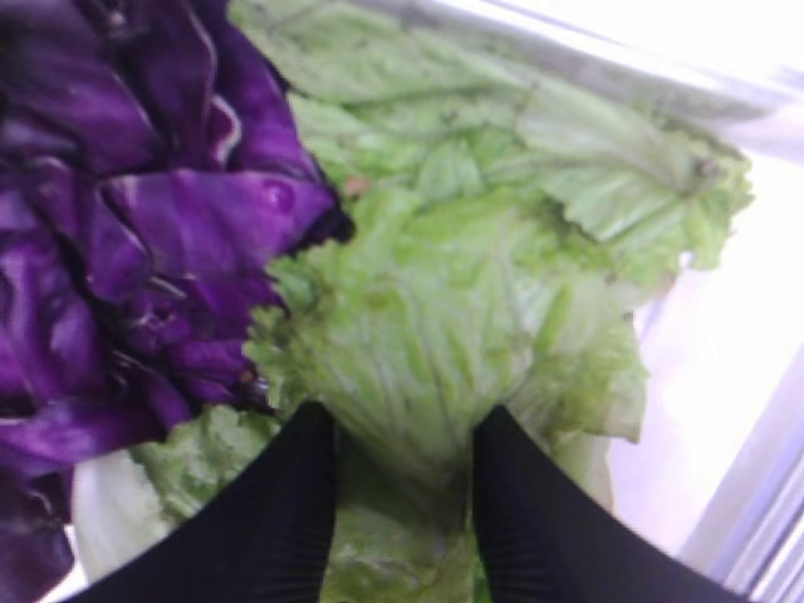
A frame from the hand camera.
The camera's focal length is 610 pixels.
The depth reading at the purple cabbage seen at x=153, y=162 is 106 millimetres.
